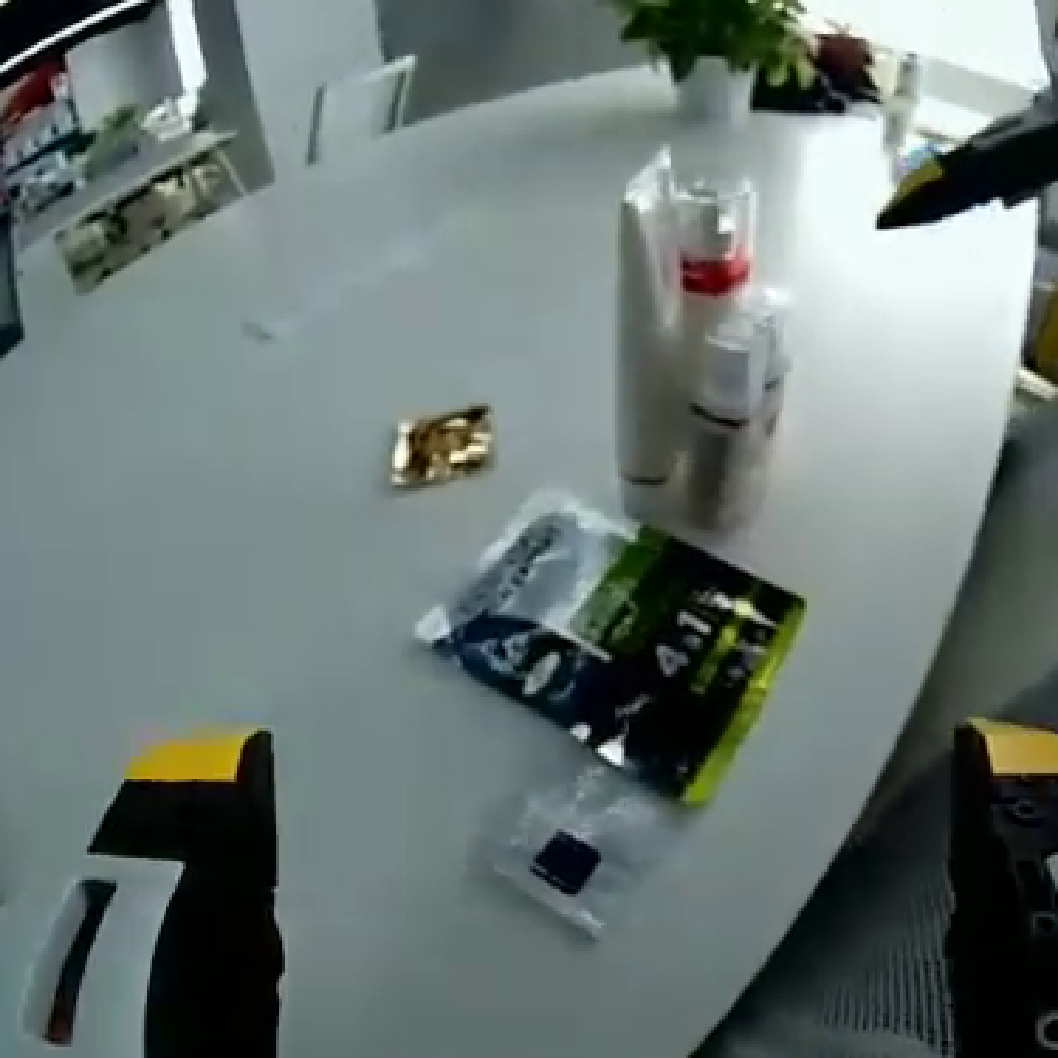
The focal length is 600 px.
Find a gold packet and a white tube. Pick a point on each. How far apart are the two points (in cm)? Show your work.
Gold packet: at (441, 447), depth ≈ 36.9 cm
White tube: at (650, 337), depth ≈ 23.1 cm
Offset in the image plane ≈ 12.4 cm
Depth offset = 36.9 - 23.1 = 13.8 cm
Distance = √(offset in the image plane² + depth offset²) = √(12.4² + 13.8²) = 18.6 cm
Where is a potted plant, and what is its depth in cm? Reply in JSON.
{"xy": [712, 9], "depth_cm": 76.4}
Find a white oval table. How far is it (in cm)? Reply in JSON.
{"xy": [280, 605], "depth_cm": 29.4}
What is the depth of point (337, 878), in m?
0.196
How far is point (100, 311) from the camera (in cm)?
61.7
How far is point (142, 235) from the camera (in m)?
2.815
